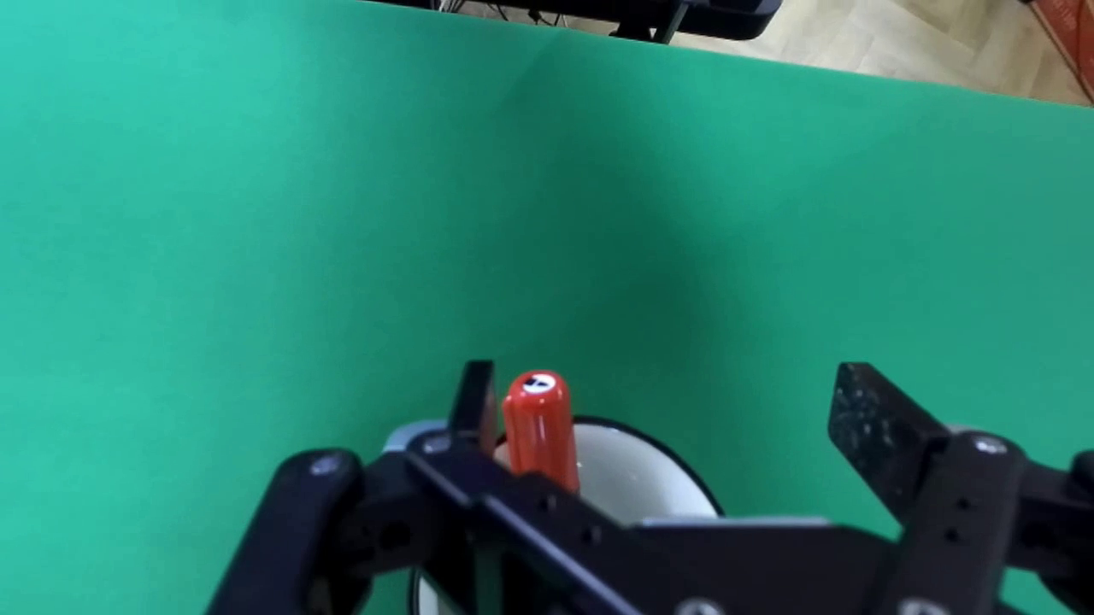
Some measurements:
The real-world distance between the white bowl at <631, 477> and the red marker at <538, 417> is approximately 4 centimetres.
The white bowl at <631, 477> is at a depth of 19 centimetres.
